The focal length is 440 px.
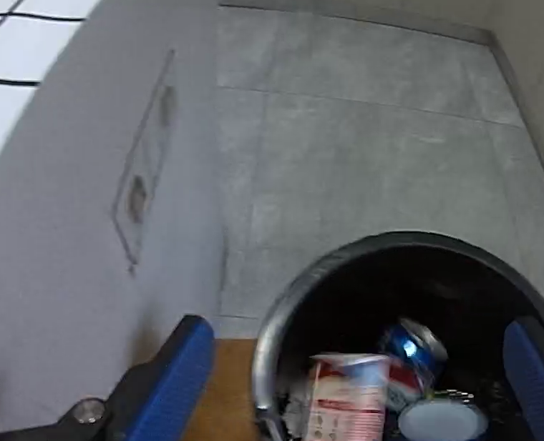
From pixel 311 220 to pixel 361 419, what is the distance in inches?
32.88

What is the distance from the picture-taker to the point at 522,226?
45.03 inches

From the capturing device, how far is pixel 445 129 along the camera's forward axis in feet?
4.393

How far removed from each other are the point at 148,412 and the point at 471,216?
4.040 ft

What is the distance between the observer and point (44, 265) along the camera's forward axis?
0.147 meters

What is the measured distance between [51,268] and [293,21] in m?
1.687

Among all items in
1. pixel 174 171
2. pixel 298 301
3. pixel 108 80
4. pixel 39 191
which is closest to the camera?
pixel 39 191

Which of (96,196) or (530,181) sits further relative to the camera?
(530,181)

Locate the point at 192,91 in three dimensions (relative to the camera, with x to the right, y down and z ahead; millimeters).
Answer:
(-95, -146, 484)

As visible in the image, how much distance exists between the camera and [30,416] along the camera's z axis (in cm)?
12.9

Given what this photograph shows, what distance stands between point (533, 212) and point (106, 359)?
1.299 meters

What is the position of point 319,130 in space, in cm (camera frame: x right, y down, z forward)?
(14.1, -27.4, 130.3)

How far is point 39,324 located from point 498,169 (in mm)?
1398

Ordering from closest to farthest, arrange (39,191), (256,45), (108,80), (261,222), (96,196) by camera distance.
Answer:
1. (39,191)
2. (108,80)
3. (96,196)
4. (261,222)
5. (256,45)

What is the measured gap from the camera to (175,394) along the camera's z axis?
9.0 cm

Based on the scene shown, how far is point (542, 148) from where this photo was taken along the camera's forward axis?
1257 millimetres

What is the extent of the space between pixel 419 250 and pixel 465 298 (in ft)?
0.241

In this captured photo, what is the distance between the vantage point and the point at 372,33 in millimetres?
1617

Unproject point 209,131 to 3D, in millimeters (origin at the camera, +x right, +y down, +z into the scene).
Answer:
(-97, -133, 651)

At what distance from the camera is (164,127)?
38.5cm

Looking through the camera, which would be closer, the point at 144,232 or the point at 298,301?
the point at 298,301

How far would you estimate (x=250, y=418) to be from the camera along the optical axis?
46.1 centimetres

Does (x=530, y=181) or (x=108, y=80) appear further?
(x=530, y=181)
